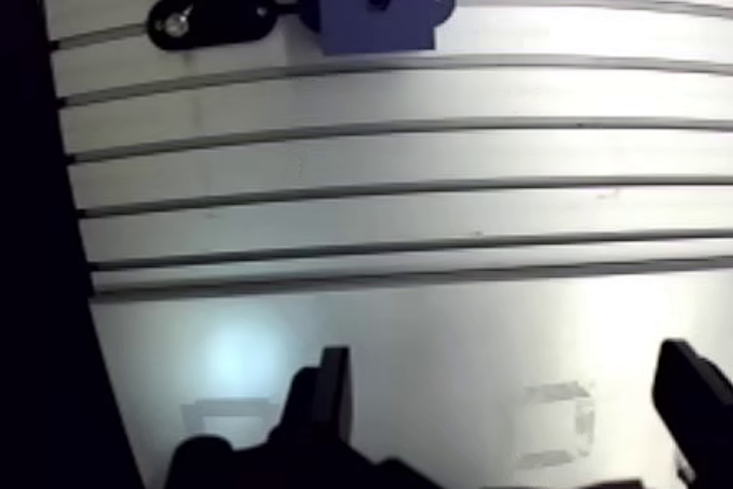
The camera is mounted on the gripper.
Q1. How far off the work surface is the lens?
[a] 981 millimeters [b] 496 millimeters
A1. b

